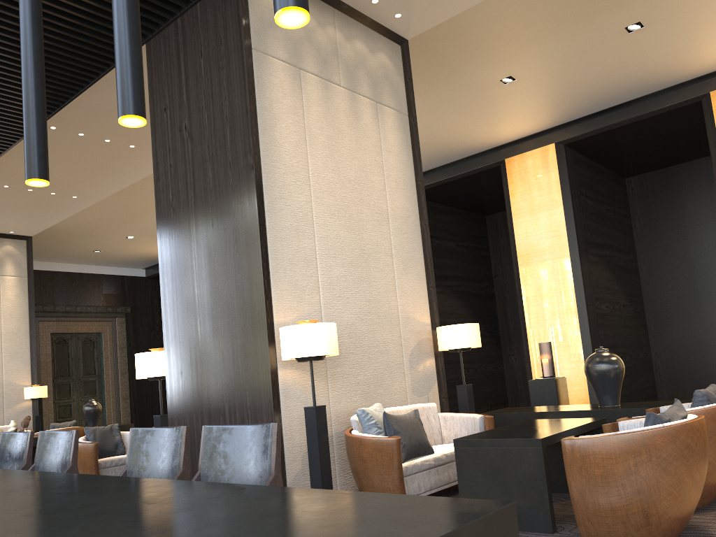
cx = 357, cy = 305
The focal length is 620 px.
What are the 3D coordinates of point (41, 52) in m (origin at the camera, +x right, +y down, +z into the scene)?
(-0.90, -0.72, 1.76)

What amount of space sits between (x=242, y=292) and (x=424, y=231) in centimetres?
217

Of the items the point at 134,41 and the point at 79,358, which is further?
the point at 79,358

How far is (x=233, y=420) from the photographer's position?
4.37 m

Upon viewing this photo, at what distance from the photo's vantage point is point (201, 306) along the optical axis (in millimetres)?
4655

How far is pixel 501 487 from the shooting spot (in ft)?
11.8

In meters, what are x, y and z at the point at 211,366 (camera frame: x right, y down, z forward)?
(-1.08, 0.45, 4.56)

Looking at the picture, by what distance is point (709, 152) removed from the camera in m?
10.4

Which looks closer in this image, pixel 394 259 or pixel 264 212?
pixel 264 212

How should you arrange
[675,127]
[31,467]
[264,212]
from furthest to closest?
1. [675,127]
2. [264,212]
3. [31,467]

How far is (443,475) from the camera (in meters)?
4.43

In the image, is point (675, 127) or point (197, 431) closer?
point (197, 431)

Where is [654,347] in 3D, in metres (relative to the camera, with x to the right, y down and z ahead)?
(5.34, 0.77, 11.16)

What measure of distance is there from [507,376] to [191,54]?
9.94m

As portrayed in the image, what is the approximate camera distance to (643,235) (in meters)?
11.3

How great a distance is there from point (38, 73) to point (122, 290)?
15.5 m

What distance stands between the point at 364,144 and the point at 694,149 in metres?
7.43

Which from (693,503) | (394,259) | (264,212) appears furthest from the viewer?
(394,259)

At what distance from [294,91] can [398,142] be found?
1.31 m

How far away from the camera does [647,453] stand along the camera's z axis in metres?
2.90

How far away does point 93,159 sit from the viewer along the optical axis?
8.33 metres

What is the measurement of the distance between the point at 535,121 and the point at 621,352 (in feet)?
12.9

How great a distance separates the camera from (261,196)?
171 inches
